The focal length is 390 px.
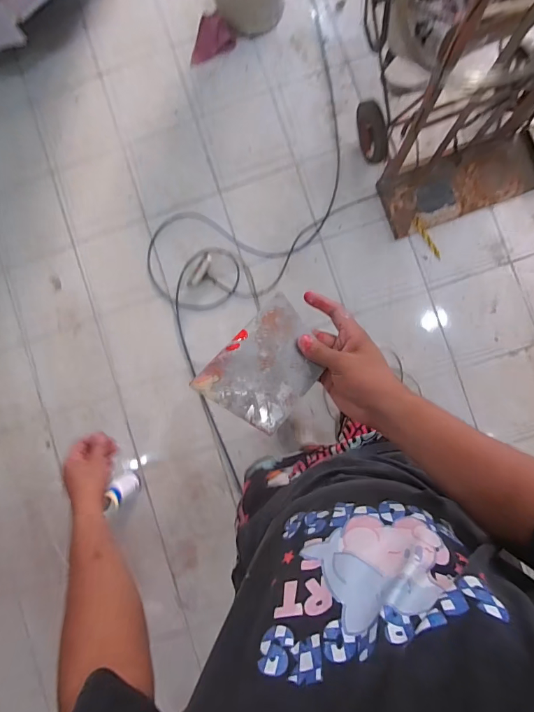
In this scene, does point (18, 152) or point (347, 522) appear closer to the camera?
point (347, 522)

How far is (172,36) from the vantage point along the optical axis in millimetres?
1579

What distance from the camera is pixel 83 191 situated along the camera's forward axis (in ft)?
5.19

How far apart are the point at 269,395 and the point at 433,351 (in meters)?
1.21

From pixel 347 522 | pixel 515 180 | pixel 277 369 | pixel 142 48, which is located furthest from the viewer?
pixel 142 48

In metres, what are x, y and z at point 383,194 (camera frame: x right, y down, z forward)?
(0.434, -0.603, 1.452)

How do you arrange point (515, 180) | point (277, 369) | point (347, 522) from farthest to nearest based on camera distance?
point (515, 180)
point (277, 369)
point (347, 522)

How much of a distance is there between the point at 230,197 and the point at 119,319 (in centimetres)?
64.6

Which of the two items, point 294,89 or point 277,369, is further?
point 294,89

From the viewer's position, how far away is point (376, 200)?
1.45m

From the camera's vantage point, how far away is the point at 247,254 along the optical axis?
150.1 cm

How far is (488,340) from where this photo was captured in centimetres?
143.2

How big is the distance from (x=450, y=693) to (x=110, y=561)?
41.6cm

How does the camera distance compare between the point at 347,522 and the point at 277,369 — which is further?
the point at 277,369

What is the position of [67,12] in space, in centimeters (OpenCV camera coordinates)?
(-84.5, -145.2, 165.0)

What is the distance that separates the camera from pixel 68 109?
163.0cm

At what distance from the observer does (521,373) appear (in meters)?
1.43

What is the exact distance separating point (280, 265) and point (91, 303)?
0.78 meters

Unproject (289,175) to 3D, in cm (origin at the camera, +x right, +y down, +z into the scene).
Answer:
(8.3, -68.3, 147.3)

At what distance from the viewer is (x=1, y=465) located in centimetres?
152.2

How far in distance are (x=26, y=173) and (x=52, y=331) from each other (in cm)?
68.3

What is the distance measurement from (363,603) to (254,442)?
1205 millimetres

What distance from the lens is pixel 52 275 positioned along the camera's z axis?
1566 millimetres
